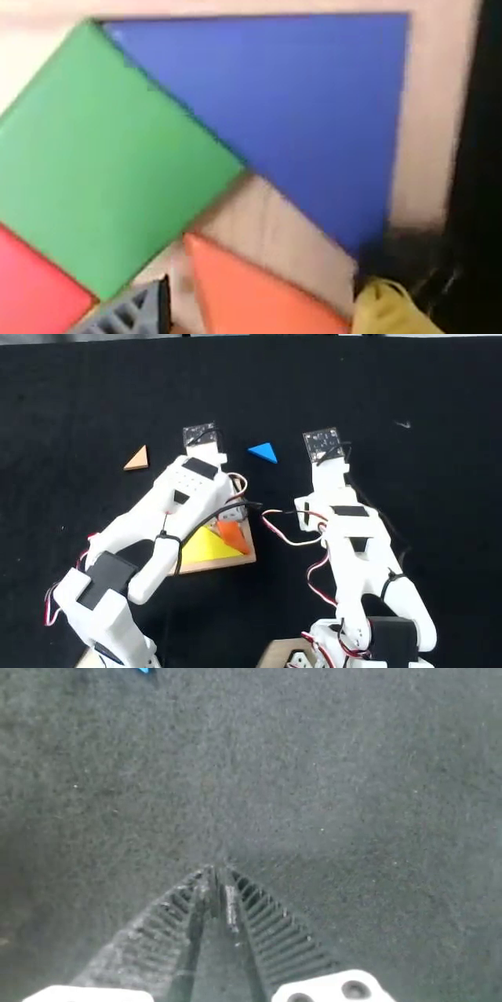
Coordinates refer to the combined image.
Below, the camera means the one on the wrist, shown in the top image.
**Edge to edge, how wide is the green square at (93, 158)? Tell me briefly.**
A grasp on the green square at (93, 158) requires a jaw opening of about 35 mm.

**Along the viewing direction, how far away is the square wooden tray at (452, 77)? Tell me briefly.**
The camera is separated from the square wooden tray at (452, 77) by 110 mm.

